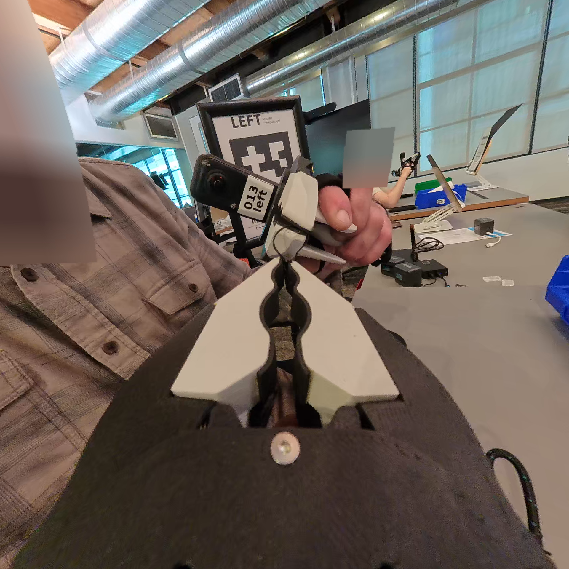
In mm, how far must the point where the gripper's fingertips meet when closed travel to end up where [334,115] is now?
3873

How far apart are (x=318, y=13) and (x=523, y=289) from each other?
455.8 centimetres

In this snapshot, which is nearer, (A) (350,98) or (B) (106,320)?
(B) (106,320)

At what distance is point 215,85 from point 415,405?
19.789 feet

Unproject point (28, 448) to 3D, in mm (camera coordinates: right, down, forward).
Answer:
(-168, 107, 156)

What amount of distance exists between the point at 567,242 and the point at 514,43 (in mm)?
4680

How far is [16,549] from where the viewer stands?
0.144 meters

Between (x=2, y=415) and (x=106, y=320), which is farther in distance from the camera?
(x=106, y=320)

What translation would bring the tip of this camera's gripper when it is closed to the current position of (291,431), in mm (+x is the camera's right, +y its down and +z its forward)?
(1, 47, -100)

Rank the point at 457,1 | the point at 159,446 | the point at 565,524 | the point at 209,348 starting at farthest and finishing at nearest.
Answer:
the point at 457,1, the point at 565,524, the point at 209,348, the point at 159,446

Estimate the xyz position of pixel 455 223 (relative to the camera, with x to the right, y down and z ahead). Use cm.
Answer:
(91.3, -32.4, 127.1)

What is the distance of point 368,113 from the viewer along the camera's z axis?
120.05 inches

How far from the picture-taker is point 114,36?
8.023 ft

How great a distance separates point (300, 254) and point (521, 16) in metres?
5.656

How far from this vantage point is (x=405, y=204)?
197.4 cm

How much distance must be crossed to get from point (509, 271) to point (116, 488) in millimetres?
935

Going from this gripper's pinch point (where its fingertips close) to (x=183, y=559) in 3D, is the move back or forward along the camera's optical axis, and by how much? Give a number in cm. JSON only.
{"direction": "back", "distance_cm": 11.6}

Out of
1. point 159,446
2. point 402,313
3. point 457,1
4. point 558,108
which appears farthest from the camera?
point 558,108

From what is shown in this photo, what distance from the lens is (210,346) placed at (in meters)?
0.077

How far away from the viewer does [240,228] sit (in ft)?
1.909

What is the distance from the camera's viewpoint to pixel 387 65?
3909mm

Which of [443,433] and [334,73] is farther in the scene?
[334,73]

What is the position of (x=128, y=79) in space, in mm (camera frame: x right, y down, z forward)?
(-2238, -2940, 3425)

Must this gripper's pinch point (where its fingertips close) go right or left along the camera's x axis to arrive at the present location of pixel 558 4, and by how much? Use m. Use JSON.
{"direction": "right", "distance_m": 3.492}

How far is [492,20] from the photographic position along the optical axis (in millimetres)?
3304

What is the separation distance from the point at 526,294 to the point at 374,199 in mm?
1681

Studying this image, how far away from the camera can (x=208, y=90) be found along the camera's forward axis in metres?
4.299
